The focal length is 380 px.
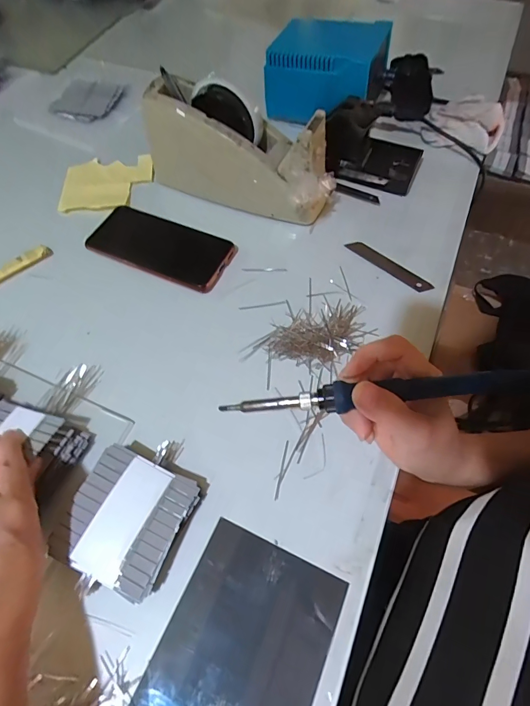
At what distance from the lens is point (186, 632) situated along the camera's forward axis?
0.877ft

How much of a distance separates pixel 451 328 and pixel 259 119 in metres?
0.457

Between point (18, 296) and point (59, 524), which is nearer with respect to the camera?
point (59, 524)

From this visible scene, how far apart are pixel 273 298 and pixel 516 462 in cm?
25.4

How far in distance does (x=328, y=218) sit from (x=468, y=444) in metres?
0.290

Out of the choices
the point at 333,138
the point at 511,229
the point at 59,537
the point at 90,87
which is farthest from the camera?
the point at 511,229

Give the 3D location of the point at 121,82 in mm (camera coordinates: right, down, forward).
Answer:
(-225, -426, 603)

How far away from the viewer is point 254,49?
838 mm

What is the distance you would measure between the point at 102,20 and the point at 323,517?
1004 mm

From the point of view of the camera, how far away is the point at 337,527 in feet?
0.981

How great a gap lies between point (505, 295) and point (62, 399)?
642 mm

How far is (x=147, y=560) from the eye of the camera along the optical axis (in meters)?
0.271

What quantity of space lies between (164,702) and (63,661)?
0.074 m

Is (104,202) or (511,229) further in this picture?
(511,229)

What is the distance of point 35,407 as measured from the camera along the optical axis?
351 mm

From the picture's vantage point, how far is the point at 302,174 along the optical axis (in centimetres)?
39.2

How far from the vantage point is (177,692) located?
0.250m

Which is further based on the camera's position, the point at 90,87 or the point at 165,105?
the point at 90,87

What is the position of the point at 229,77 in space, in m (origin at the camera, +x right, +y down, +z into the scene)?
(-0.091, -0.702, 0.977)

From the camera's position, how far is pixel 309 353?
36.8 cm

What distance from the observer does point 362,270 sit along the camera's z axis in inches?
16.59

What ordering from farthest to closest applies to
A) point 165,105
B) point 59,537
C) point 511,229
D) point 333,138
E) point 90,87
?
1. point 511,229
2. point 90,87
3. point 333,138
4. point 165,105
5. point 59,537

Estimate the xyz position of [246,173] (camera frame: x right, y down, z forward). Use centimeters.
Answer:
(-2.0, -20.2, 43.0)
